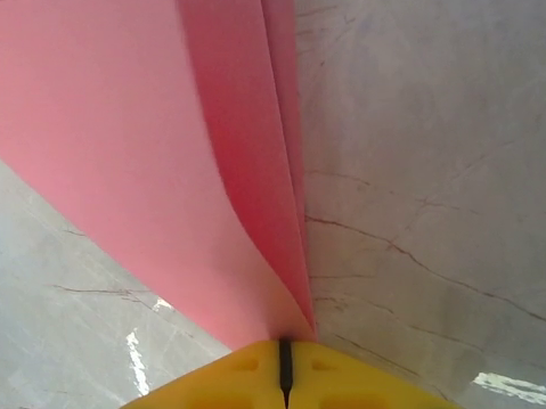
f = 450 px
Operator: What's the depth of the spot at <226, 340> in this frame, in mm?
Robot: approx. 98 millimetres
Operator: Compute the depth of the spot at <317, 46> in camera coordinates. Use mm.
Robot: approx. 63 millimetres
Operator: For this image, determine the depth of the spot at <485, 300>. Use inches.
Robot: approx. 2.7 inches
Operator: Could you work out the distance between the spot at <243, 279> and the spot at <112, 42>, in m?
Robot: approx. 0.048 metres
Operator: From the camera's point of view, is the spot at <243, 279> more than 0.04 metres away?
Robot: yes
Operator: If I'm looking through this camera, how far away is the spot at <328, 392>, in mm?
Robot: approx. 69 millimetres
